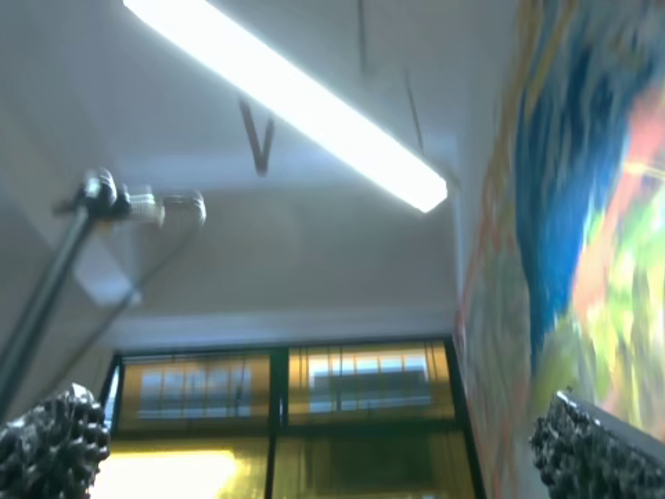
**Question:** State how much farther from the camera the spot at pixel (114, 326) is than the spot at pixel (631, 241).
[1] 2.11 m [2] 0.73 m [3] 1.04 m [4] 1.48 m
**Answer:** [1]

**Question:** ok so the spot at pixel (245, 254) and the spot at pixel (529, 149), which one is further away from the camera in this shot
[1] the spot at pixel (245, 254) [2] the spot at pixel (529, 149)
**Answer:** [1]

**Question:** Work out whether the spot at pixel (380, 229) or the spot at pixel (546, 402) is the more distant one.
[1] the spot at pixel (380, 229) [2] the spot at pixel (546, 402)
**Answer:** [1]

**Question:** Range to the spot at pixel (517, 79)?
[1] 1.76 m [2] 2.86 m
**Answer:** [1]

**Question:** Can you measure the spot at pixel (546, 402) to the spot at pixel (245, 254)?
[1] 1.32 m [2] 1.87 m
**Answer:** [2]

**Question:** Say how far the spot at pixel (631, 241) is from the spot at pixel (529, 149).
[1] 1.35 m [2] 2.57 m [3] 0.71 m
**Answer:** [3]

